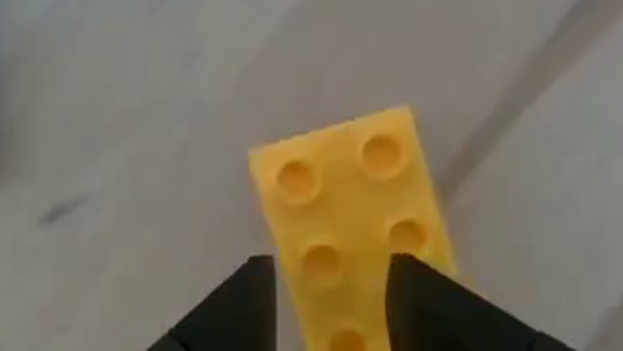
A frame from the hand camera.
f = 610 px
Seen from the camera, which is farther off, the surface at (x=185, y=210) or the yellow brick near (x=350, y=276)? The surface at (x=185, y=210) is farther.
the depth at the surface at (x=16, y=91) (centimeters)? About 13.9 cm from the camera.
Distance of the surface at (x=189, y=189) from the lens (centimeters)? 13.9 cm, roughly.
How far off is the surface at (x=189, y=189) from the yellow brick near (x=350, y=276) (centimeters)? approx 4.5 cm
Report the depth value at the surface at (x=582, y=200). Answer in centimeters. That's 13.4 cm.
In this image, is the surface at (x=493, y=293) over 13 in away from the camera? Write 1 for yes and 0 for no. 0
